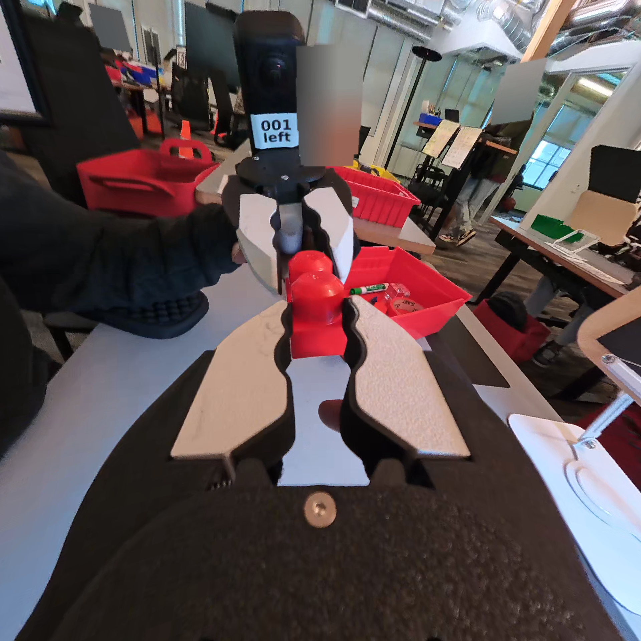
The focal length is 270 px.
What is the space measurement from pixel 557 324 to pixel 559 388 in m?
0.773

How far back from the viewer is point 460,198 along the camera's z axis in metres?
3.488

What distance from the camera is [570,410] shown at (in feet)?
5.410

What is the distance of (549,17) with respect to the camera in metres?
3.063

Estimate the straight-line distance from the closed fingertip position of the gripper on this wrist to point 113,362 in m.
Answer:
0.331

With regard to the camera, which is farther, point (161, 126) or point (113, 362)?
point (161, 126)

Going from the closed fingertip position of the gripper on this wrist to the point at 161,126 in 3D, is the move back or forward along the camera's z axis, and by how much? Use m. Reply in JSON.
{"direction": "forward", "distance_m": 3.388}

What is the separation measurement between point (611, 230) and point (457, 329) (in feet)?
5.550

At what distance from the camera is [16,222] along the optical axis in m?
0.271

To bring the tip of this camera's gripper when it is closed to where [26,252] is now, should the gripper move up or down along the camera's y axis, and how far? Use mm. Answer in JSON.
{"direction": "up", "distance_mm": 63}

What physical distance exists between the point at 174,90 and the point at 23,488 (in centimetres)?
504.5

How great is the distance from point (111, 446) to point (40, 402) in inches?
3.49

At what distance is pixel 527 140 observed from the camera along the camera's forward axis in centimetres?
435.9

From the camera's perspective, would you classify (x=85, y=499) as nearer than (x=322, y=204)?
Yes

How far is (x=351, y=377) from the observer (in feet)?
0.275

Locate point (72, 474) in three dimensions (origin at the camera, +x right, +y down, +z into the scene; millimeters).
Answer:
(-225, 140, 244)

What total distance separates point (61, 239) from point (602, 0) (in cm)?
513.5

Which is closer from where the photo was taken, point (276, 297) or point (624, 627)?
point (624, 627)

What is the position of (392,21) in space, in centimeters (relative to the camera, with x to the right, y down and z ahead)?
(127.4, -532.3, 478.3)

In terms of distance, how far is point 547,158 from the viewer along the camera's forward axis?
464.0cm

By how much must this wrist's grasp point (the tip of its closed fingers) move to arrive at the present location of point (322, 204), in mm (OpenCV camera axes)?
(2, -77, 54)

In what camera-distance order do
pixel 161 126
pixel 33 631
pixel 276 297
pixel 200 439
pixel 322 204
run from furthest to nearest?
1. pixel 161 126
2. pixel 276 297
3. pixel 322 204
4. pixel 200 439
5. pixel 33 631

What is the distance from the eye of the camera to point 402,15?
4806 millimetres

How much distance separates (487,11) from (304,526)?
636.1cm

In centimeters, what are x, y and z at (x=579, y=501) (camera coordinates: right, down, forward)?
(33.8, 23.7, 35.1)

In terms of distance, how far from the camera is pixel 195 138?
3601mm

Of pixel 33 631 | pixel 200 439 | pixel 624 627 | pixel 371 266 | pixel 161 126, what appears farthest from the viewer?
pixel 161 126
